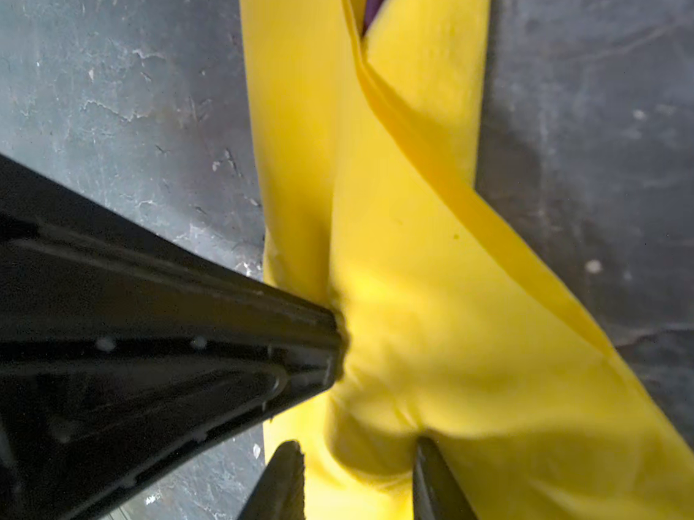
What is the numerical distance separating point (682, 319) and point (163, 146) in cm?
15.6

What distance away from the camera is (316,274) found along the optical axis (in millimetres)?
100

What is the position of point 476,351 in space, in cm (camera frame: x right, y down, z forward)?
(2.4, 1.6, 7.6)

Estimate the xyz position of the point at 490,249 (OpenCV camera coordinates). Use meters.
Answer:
(0.025, -0.002, 0.070)

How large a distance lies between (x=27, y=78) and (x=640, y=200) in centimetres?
31.0

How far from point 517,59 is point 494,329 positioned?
1.71 inches

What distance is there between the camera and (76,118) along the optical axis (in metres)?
0.205

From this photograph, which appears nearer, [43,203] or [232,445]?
[43,203]

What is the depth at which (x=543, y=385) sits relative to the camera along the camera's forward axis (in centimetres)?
7.1

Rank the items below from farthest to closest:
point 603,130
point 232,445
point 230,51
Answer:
1. point 232,445
2. point 230,51
3. point 603,130

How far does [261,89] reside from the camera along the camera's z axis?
0.302 ft

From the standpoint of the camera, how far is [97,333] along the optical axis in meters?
0.067

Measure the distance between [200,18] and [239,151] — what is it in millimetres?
38

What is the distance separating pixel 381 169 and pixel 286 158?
0.029m

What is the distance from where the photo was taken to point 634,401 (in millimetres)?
65

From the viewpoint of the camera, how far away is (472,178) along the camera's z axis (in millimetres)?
74

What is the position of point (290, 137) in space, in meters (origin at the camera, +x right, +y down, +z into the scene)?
(-0.013, -0.026, 0.092)

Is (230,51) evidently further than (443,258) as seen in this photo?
Yes

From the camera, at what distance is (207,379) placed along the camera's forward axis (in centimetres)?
9.5

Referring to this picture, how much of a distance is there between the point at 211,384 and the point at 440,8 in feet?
0.277

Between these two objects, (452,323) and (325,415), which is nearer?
(452,323)

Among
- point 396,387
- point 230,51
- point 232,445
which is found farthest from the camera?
point 232,445

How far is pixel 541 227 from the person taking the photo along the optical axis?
0.070 meters
